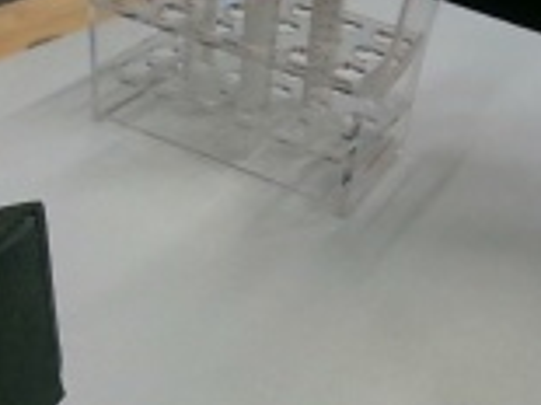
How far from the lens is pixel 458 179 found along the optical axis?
0.409 metres

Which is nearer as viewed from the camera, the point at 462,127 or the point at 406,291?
the point at 406,291

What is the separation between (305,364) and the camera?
0.296m

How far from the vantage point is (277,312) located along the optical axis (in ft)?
1.045

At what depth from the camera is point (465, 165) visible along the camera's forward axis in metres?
0.420

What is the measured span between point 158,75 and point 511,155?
207 mm

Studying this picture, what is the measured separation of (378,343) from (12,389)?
23.9 centimetres

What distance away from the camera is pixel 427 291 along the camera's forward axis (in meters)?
0.335

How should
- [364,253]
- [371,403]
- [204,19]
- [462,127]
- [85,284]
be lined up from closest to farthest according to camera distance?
[371,403] → [85,284] → [364,253] → [204,19] → [462,127]

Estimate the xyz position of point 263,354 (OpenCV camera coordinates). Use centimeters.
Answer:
(-0.2, 6.0, 29.9)

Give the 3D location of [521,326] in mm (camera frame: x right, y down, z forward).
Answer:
(110, 54, 321)

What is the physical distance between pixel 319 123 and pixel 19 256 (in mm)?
307

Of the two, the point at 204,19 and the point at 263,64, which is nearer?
the point at 263,64

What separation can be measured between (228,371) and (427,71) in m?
0.295

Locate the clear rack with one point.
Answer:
(249,109)

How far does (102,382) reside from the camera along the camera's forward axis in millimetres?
284

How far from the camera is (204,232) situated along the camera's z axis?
14.04 inches

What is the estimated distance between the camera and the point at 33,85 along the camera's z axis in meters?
0.452
